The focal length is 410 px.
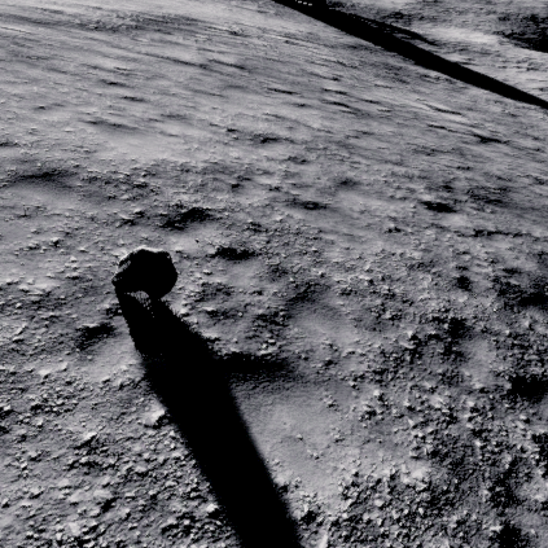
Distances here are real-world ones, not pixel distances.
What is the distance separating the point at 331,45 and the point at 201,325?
2602cm

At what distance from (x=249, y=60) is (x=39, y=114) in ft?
35.5

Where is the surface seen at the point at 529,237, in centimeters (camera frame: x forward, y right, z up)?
(970, 551, 84)

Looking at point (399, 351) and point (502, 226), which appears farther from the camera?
point (502, 226)

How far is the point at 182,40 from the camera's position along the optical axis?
16004 mm

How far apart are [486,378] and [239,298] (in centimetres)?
329

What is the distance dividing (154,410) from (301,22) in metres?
35.5

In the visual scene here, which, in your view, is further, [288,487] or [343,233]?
[343,233]

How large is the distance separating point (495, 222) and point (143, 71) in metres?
9.82

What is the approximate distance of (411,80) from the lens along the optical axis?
22.9 metres

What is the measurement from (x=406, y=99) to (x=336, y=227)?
13409mm

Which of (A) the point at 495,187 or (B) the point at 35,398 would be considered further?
(A) the point at 495,187

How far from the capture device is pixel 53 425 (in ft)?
10.5

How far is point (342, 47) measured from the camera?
26419mm

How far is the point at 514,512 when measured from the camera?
4.27m

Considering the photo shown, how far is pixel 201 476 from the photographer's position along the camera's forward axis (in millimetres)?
3379

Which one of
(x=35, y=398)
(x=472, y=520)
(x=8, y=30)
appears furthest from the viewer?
(x=8, y=30)

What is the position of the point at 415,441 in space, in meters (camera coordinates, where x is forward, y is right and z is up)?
(4.49, 1.39, -1.67)

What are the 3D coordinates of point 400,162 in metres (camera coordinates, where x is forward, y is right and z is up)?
(11.09, 3.26, 2.95)

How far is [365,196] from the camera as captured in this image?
8.76 m

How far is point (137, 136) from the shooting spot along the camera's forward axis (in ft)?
25.3

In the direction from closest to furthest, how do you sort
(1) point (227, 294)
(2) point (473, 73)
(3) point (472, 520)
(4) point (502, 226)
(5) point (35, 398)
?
(5) point (35, 398)
(3) point (472, 520)
(1) point (227, 294)
(4) point (502, 226)
(2) point (473, 73)

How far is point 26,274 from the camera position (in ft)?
13.9
